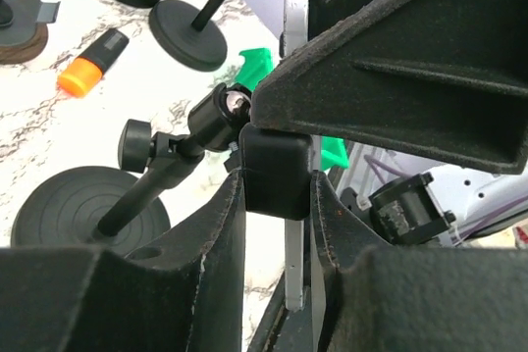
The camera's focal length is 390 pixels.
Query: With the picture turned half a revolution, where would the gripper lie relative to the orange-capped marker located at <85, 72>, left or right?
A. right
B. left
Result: B
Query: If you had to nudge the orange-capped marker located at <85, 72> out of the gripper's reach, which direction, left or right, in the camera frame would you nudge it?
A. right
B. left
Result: B
